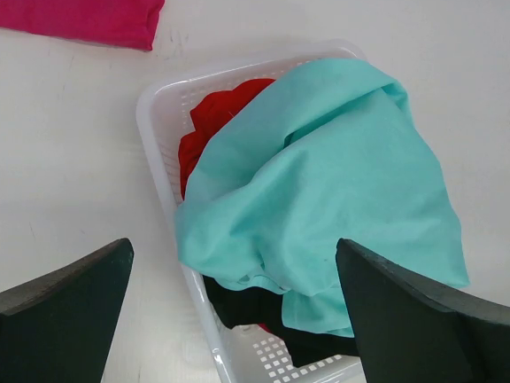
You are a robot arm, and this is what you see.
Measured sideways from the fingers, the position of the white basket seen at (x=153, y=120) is 8.2 cm left.
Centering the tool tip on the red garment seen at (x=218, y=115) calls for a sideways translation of 1.7 cm left.
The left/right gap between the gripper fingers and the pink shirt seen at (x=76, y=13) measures 18.5 cm left.
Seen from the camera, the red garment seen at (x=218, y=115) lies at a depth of 34.5 cm.
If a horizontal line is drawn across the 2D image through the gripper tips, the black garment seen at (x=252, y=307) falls below it.
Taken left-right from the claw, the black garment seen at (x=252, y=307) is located 2.0 cm right.
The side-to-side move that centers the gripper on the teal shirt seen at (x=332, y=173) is 7.6 cm right.
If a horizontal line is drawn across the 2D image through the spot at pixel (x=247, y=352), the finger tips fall above it.
